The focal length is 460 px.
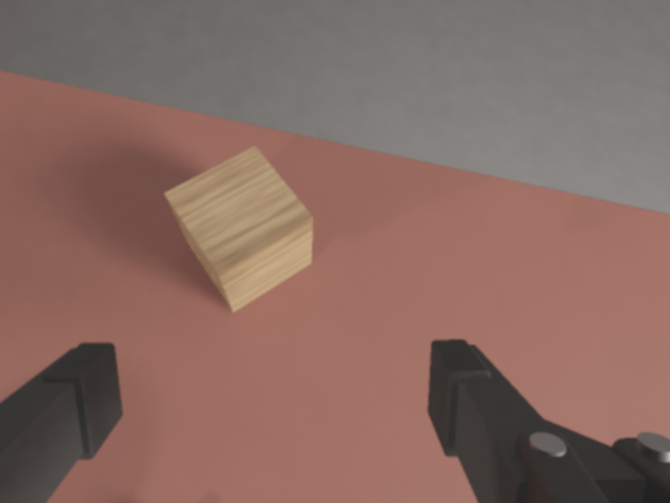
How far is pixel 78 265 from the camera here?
17.4 centimetres

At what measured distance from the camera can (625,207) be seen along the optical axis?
20.1 centimetres

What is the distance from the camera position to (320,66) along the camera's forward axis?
1.187 meters

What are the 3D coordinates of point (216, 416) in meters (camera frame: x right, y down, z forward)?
(-0.040, 0.055, 0.153)

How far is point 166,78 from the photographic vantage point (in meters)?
1.138

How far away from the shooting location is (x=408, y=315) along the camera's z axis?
6.83 inches

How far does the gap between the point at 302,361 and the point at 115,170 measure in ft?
0.377

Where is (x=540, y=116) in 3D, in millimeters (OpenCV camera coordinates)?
(500, -329, 1150)

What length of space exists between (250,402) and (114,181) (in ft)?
0.360

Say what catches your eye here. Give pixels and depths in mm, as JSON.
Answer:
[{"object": "block", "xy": [244, 226], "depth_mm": 146}]

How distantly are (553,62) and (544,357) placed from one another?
1.296 meters

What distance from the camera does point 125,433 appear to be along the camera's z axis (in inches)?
5.86

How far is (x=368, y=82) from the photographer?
1.170 meters

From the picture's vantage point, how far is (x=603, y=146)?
1119 millimetres

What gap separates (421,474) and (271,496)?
0.048 meters
